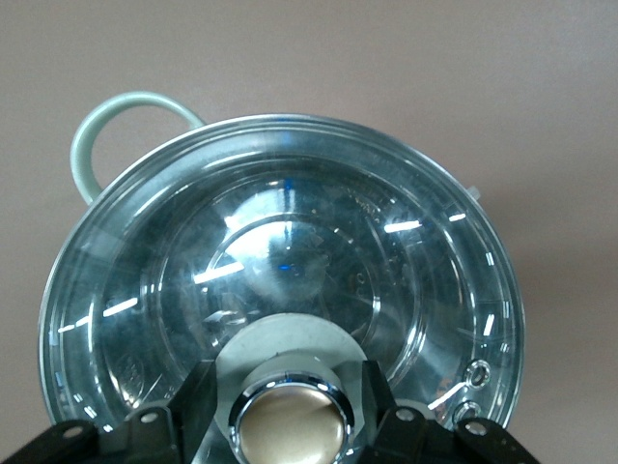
Is point (598, 335) set back farther from the camera than the brass knob? Return JSON.
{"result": true}
Compute the depth of point (41, 358) in camera coordinates. Use cm. Round it. Return JSON.
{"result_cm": 18}
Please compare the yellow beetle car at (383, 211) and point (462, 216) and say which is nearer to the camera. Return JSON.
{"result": null}
Please verify whether the lens is less than 40 centimetres from point (350, 35). Return JSON.
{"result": true}
Give a pixel on the lid, and its distance along the optical axis in cm. Return JSON.
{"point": [319, 242], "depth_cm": 21}
